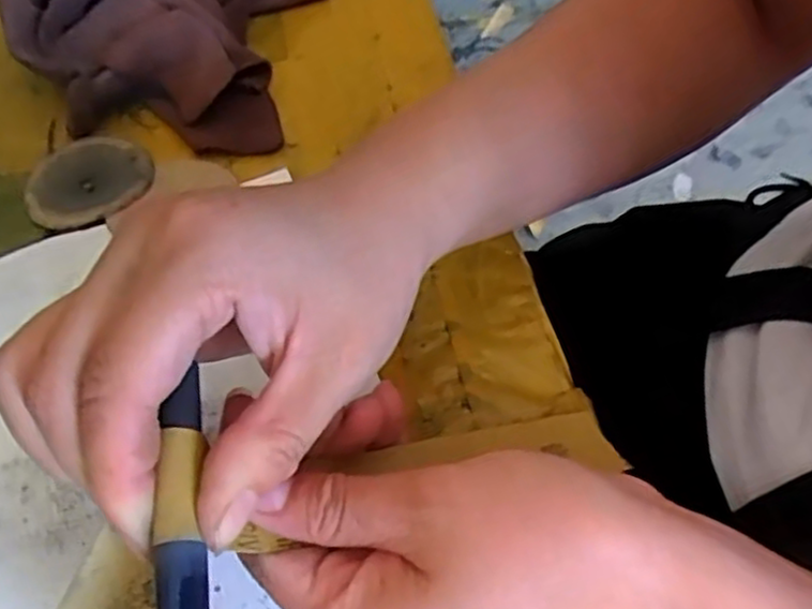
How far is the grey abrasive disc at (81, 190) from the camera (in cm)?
35.2
